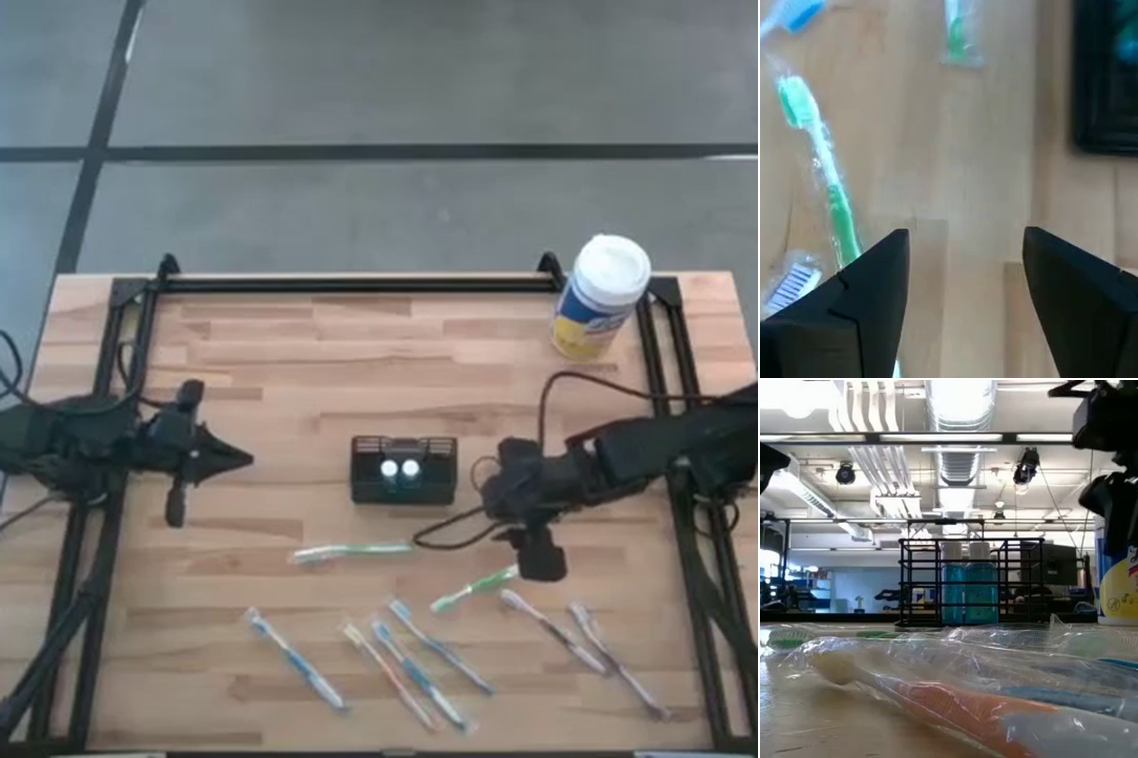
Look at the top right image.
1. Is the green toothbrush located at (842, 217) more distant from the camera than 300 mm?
Nope.
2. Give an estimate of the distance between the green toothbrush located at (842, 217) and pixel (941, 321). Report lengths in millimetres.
78 mm.
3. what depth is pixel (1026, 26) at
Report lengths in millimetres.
203 mm.
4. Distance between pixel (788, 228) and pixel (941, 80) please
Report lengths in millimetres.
119 mm.
